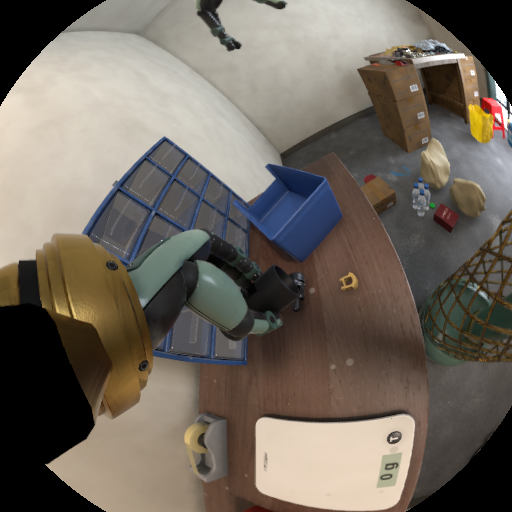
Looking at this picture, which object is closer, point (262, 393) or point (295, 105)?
point (262, 393)

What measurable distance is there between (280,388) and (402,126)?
1694 millimetres

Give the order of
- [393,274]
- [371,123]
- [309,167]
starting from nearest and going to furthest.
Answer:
1. [393,274]
2. [309,167]
3. [371,123]

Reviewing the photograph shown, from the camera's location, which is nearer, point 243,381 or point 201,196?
point 243,381

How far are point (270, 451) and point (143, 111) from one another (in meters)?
1.037

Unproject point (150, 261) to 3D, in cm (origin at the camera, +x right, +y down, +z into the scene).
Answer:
(-4.2, 0.2, 6.3)

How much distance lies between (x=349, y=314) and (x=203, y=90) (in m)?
1.812

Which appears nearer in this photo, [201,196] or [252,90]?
[201,196]

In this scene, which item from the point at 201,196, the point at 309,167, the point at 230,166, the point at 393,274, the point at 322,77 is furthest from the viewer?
the point at 322,77

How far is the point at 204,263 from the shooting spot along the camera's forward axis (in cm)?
8.1

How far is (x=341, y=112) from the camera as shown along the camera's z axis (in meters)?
1.494

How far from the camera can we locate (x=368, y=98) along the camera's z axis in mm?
1244

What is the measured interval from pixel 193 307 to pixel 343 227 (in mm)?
271

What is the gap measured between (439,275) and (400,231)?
14.70 inches

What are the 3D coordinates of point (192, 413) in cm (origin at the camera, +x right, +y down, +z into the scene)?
(-14.3, 35.6, 27.4)

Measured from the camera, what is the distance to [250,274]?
15.7 cm

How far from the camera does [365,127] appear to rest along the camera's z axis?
1.381m

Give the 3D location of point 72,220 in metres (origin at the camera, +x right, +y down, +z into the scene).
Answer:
(-0.376, -0.073, 0.222)

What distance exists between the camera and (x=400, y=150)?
100.1 cm

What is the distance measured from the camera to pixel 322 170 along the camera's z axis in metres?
0.364

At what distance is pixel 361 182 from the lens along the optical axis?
1.186m

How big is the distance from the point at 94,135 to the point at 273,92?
194.9 cm

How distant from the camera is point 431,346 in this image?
396 mm
